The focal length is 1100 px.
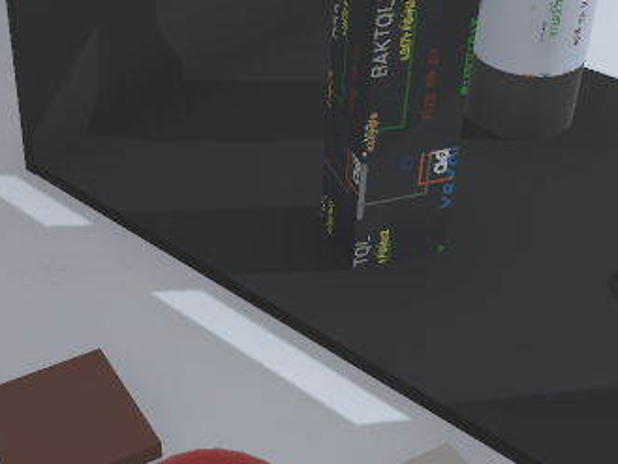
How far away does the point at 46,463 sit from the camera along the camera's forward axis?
43.3 cm

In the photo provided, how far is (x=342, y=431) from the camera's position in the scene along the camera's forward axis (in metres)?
0.47

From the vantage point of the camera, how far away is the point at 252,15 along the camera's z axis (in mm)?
701

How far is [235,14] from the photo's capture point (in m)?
0.69

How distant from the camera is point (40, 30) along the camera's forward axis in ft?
1.83

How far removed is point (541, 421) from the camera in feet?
1.55

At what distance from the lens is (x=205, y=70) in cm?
68.3

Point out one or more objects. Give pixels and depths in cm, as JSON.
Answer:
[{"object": "box", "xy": [404, 27], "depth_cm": 46.5}]
